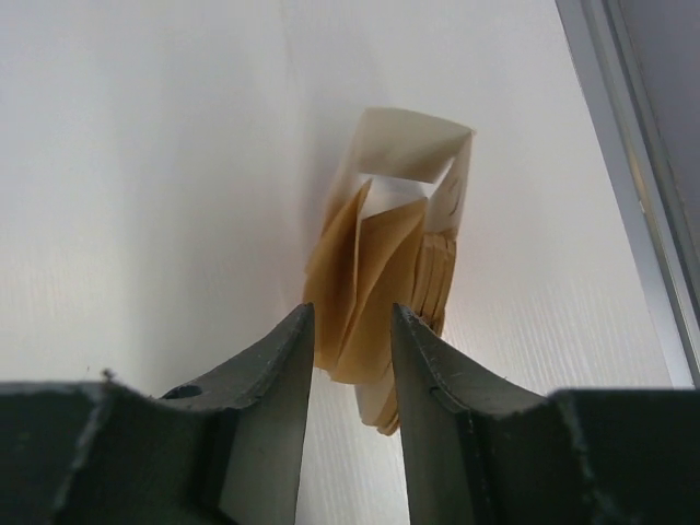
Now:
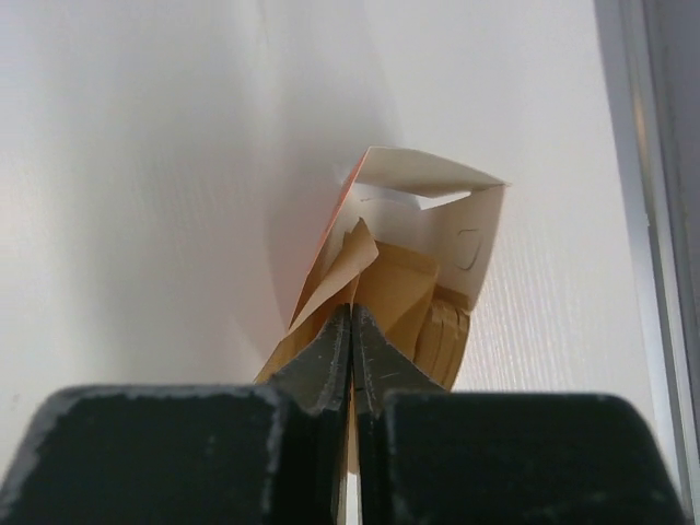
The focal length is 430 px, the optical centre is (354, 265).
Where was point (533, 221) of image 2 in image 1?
[529, 206]
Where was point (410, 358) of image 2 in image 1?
[411, 280]
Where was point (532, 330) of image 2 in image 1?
[538, 304]
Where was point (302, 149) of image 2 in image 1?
[324, 155]
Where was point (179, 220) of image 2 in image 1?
[225, 216]
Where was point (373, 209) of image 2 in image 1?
[384, 199]
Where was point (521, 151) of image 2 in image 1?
[512, 147]
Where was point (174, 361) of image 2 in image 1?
[218, 335]
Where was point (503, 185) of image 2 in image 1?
[471, 132]
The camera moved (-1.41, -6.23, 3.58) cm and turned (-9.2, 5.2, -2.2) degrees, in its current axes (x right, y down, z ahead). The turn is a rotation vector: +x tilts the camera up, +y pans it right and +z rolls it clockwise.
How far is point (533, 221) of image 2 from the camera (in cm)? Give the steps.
Same point in image 1: (529, 206)
Lens distortion: small
With the camera's turn undone = (529, 206) rotated by (9.2, -5.2, 2.2) degrees = (493, 143)
Disparity in y = 143 - 221 = -78 px
Pixels from centre = 143 - 265 = -122 px
Depth = (focal length × move down - pixels from centre × move ahead) / disparity = (430 × (-6.23) - (-122) × 3.58) / (-78) = (-2678.9 - (-436.76)) / (-78) = -2242.14 / (-78) = 28.7 cm
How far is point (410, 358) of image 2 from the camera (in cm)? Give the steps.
Same point in image 1: (411, 280)
Lens distortion: small
With the camera's turn undone = (411, 280) rotated by (9.2, -5.2, 2.2) degrees = (373, 212)
Disparity in y = 212 - 358 = -146 px
Pixels from centre = 212 - 265 = -53 px
Depth = (focal length × move down - pixels from centre × move ahead) / disparity = (430 × (-6.23) - (-53) × 3.58) / (-146) = (-2678.9 - (-189.74)) / (-146) = -2489.16 / (-146) = 17.0 cm
